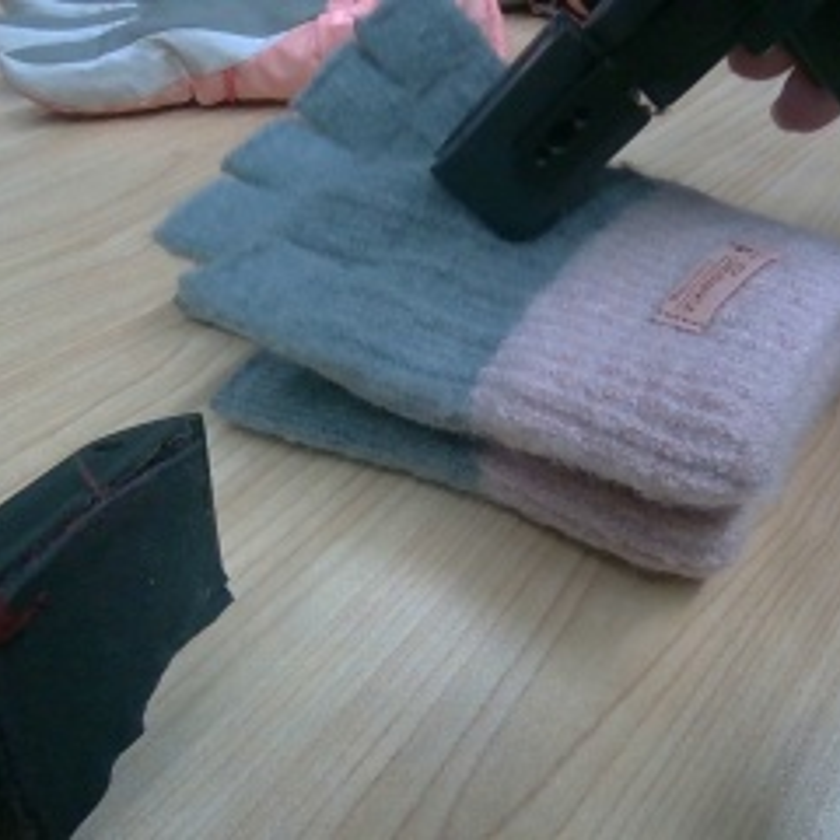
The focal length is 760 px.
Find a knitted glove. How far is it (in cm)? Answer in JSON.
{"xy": [281, 400], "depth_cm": 16.7}
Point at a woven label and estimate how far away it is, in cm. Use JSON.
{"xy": [719, 278], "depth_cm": 14.1}
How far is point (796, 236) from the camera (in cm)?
15.0
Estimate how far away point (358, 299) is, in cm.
15.6
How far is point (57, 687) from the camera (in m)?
0.063
